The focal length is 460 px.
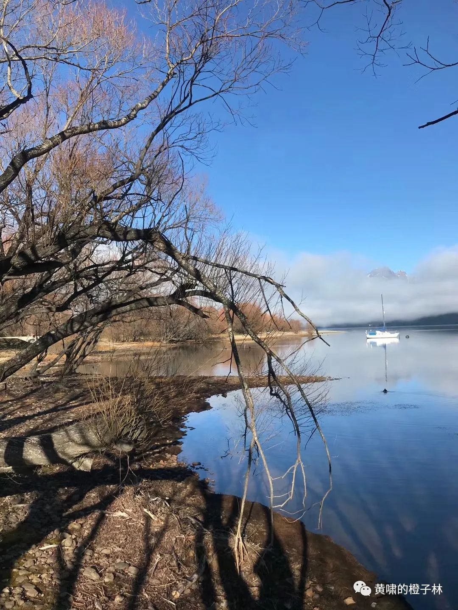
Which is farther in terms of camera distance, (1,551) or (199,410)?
(199,410)

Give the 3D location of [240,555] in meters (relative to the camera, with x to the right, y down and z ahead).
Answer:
(0.09, 1.98, 3.61)

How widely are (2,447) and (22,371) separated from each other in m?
17.0

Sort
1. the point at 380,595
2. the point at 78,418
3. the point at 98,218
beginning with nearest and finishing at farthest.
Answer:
the point at 380,595 < the point at 98,218 < the point at 78,418

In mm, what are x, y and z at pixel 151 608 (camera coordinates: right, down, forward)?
(-619, 2432, 3672)

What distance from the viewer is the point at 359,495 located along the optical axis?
7578mm

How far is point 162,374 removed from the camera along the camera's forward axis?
557 inches

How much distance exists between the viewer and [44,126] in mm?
6293

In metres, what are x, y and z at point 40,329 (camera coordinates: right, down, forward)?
(-6.08, 0.80, 14.80)

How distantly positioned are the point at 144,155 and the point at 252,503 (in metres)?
5.44

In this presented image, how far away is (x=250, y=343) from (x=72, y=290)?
2235 centimetres

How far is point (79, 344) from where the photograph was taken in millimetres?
18469

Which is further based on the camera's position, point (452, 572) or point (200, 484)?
point (200, 484)

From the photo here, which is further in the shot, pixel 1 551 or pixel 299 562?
pixel 299 562

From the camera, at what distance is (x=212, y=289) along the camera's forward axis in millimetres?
3930

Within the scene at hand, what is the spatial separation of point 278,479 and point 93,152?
641cm

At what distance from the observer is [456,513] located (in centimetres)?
687

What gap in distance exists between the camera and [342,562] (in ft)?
17.4

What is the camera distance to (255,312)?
6844 mm

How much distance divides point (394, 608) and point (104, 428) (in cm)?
482

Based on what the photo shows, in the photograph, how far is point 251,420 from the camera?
3.04 metres

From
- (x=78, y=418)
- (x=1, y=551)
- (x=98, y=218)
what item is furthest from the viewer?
(x=78, y=418)

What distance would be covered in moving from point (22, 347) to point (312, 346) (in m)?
33.2
